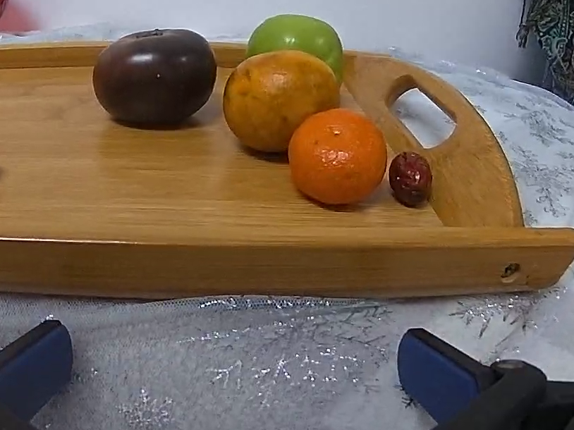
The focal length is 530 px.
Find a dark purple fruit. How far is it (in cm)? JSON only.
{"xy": [155, 77], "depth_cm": 25.1}
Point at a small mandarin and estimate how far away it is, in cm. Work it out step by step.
Location: (336, 156)
Edge pixels: (288, 157), (387, 157)
Span in the image = 387 − 288 = 99 px
Physical span ≈ 3.9 cm
Depth = focal length × physical span ÷ span in the image = 530 × 3.9 ÷ 99 = 20.9 cm
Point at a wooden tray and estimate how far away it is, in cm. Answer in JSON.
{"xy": [116, 250], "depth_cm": 15.3}
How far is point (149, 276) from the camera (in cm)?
16.0
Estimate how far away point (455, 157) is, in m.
0.221
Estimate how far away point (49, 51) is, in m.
0.360
